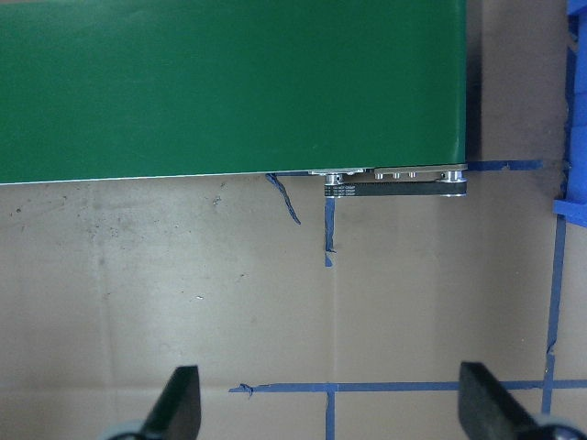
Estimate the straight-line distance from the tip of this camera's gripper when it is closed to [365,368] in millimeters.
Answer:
332

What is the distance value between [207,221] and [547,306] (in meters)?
0.370

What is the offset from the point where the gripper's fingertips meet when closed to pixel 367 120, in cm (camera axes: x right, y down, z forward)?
(4.9, -14.2, 19.6)

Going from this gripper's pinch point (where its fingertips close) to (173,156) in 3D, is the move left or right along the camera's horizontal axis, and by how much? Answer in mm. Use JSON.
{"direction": "left", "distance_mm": 115}

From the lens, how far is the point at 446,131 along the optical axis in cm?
35.6

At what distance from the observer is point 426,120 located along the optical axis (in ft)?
1.166

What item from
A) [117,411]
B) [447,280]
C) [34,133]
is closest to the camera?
[34,133]

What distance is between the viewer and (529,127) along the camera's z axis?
41.9 centimetres

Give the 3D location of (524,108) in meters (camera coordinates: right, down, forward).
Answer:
(0.225, -0.111, 0.416)

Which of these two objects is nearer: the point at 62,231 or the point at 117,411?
the point at 62,231

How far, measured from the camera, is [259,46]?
1.150 feet

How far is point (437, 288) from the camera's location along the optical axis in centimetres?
45.1

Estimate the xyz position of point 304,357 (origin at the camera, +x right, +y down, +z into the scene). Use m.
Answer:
(0.011, 0.149, 0.469)

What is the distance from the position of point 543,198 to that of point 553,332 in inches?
5.79

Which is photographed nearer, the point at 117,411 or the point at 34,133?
the point at 34,133

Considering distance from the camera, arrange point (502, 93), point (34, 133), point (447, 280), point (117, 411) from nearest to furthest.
point (34, 133) < point (502, 93) < point (447, 280) < point (117, 411)

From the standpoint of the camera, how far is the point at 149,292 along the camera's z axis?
460 mm

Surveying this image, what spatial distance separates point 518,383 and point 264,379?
0.280 m

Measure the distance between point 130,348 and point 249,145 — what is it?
27.5cm

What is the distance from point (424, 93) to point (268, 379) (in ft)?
1.107

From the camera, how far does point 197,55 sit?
13.90 inches

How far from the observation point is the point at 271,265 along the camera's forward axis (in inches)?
17.77

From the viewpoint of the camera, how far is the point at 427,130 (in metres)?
0.356

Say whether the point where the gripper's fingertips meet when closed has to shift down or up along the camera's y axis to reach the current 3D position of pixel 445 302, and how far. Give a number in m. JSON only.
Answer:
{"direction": "down", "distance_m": 0.029}

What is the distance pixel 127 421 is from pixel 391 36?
488 mm

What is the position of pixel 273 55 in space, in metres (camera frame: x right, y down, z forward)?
(-0.017, -0.137, 0.352)
